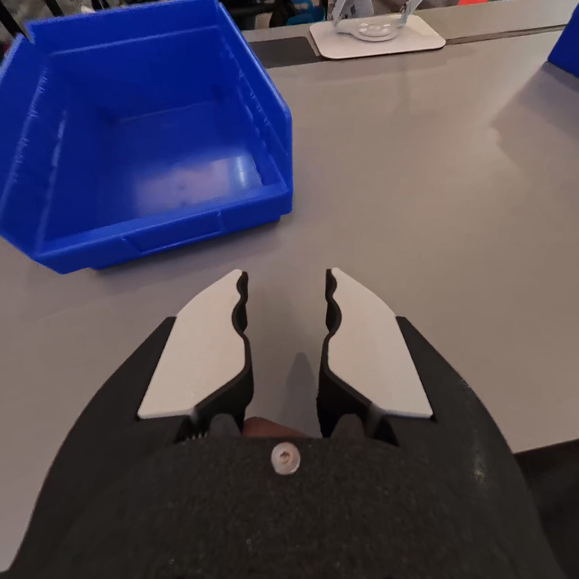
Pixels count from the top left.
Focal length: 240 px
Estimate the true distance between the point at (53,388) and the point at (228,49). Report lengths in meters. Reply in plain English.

Roughly 0.384 m.

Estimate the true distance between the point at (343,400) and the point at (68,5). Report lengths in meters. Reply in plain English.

Roughly 4.721 m.

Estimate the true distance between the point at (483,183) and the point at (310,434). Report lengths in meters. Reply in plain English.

Roughly 0.315 m.

